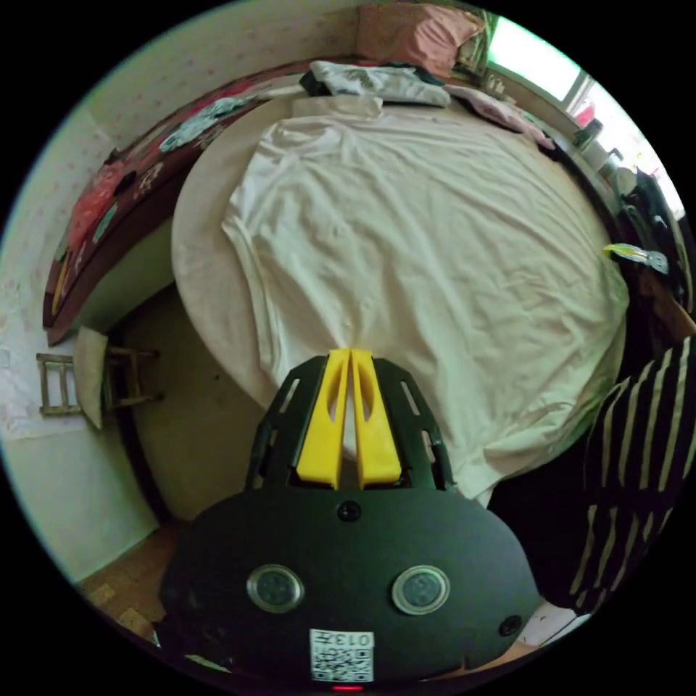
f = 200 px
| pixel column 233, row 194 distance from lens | 190 mm |
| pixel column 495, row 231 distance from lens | 180 mm |
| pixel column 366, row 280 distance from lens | 175 mm |
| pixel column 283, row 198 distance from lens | 187 mm |
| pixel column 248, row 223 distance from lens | 185 mm |
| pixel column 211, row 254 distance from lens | 183 mm |
